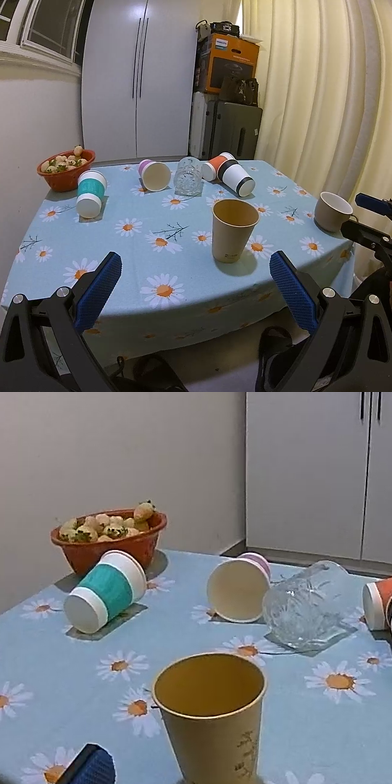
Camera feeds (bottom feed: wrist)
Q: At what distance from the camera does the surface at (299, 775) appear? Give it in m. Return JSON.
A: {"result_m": 0.295}
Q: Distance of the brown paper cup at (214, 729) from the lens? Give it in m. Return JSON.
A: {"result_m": 0.240}
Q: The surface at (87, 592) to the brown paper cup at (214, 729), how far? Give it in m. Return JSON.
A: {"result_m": 0.307}
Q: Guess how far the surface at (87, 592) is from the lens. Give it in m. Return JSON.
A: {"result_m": 0.506}
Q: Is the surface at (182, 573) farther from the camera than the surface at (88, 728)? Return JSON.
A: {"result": true}
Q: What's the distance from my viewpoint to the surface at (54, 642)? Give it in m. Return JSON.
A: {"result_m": 0.513}
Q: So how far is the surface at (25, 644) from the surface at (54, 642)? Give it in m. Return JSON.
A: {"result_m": 0.039}
